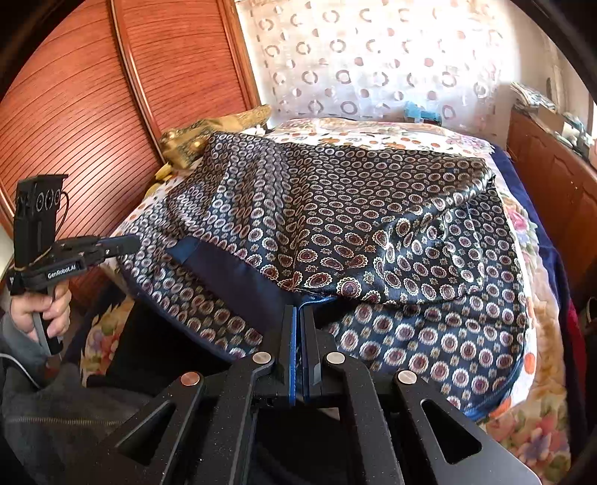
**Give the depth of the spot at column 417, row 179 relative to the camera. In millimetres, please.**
224 millimetres

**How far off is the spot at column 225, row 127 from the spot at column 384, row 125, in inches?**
42.2 inches

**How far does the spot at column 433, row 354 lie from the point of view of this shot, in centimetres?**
13.0 centimetres

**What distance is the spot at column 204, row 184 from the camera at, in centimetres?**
38.0 centimetres

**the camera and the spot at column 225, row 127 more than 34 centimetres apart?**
yes

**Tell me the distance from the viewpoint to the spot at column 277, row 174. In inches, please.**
12.6 inches

